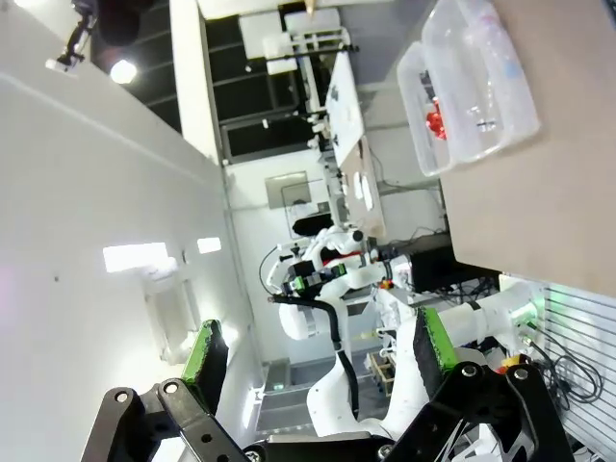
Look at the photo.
**From the camera, how far is the spot at pixel x=60, y=88?**
1.52 meters

**distance from the spot at pixel x=552, y=180 to the spot at pixel x=355, y=129?**
1.27 meters

**what is distance of the spot at pixel x=193, y=47 to the camera**
4.04 meters

**Tell me which of the spot at pixel x=552, y=180 and the spot at pixel x=131, y=222 sits nearer to the lens.**
the spot at pixel x=552, y=180

**How far away does the spot at pixel x=207, y=126 sit from the point where this was shot?**
4.21 meters

**Quick one: depth of the spot at pixel x=55, y=238?**
1.41 meters

**Where along the depth axis is the spot at pixel x=355, y=129, counting from the camera?**
1.70 meters

